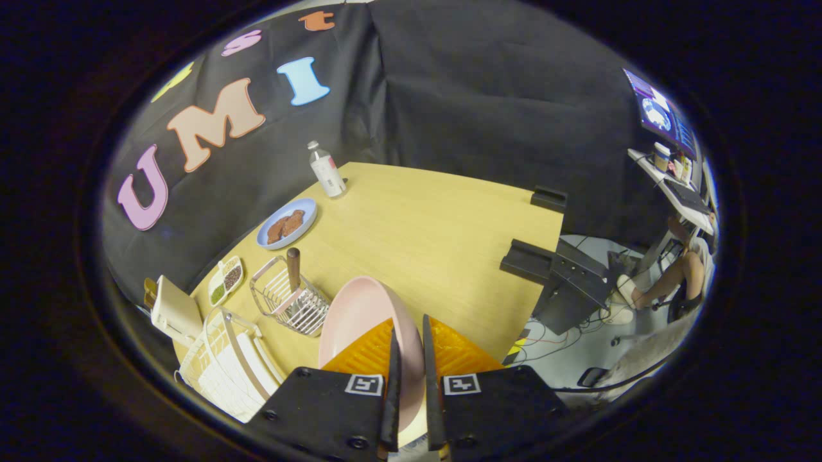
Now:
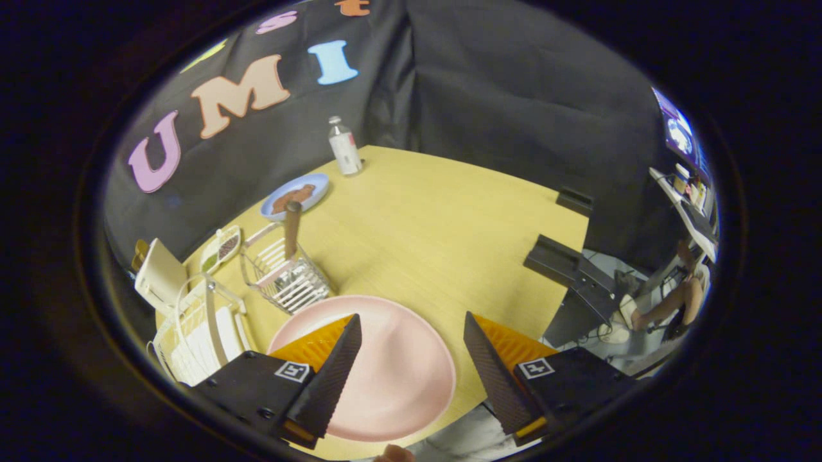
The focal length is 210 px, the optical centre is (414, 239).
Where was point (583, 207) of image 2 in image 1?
[556, 205]
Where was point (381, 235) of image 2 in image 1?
[370, 254]
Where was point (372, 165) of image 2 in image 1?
[355, 185]
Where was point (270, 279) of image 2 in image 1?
[282, 308]
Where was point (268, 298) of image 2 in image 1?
[282, 323]
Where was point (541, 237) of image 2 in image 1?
[514, 242]
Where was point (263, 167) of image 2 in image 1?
[252, 194]
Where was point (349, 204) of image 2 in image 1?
[338, 226]
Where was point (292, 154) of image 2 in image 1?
[277, 179]
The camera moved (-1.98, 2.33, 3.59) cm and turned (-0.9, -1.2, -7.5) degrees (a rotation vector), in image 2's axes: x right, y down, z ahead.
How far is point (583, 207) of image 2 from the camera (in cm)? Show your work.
Match in image 1: (556, 205)
Lens distortion: too large to triangulate
Estimated depth ≈ 29.0 cm
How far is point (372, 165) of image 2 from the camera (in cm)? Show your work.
Match in image 1: (355, 185)
Lens distortion: too large to triangulate
Estimated depth ≈ 60.3 cm
